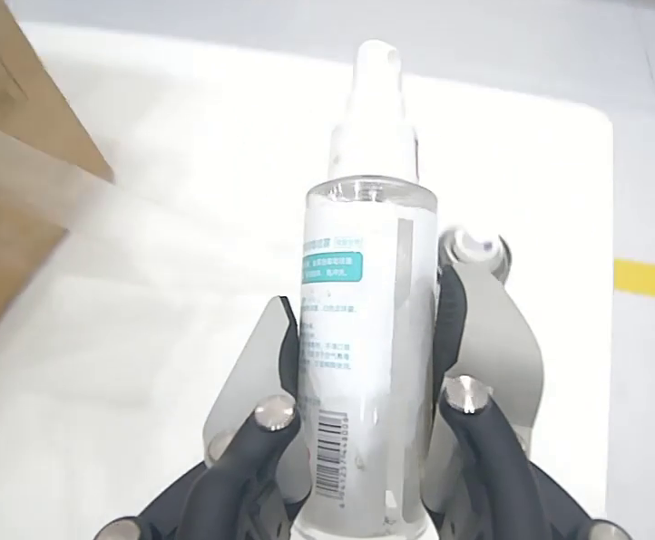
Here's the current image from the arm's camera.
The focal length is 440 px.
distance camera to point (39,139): 32.8 cm
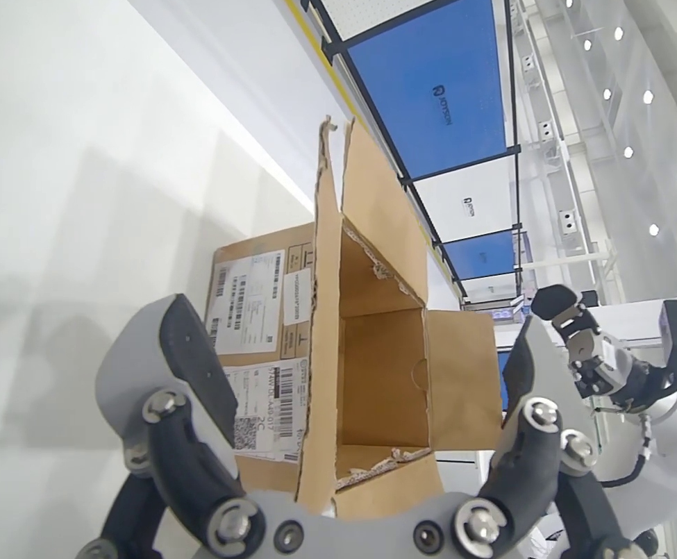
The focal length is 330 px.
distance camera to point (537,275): 554.8 cm
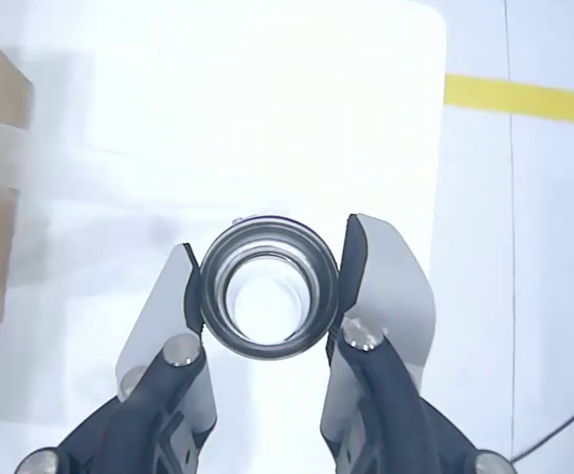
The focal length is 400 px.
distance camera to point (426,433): 7.4 cm
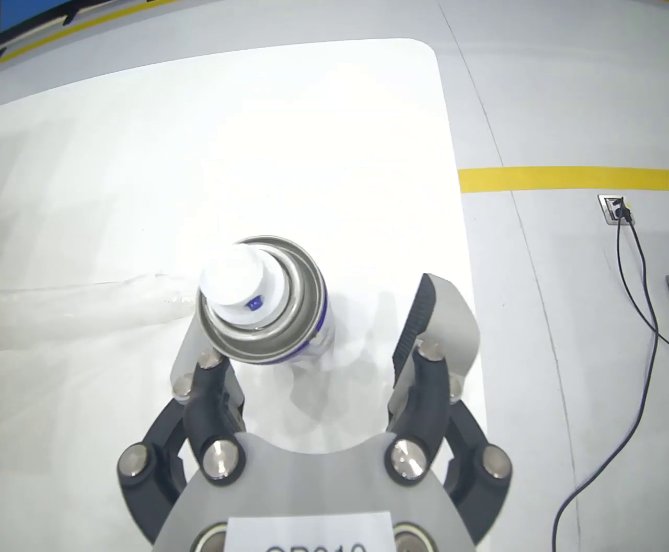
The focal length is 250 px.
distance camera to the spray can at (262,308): 6.7 cm
